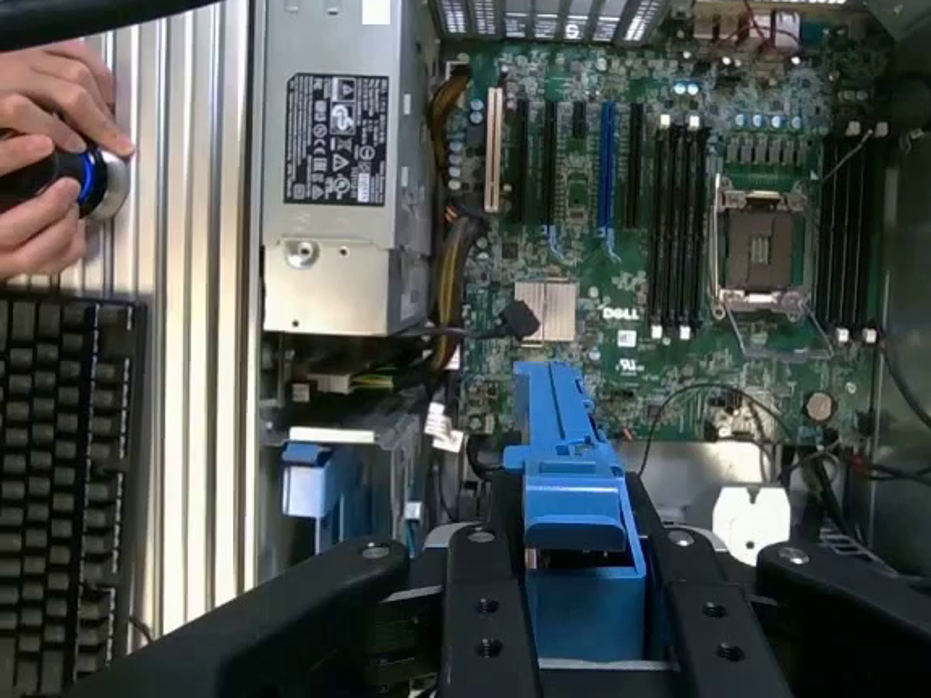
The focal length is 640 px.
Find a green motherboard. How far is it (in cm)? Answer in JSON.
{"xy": [739, 119], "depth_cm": 45.7}
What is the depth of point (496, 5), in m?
0.404
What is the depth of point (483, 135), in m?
0.458
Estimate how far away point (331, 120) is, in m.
0.315
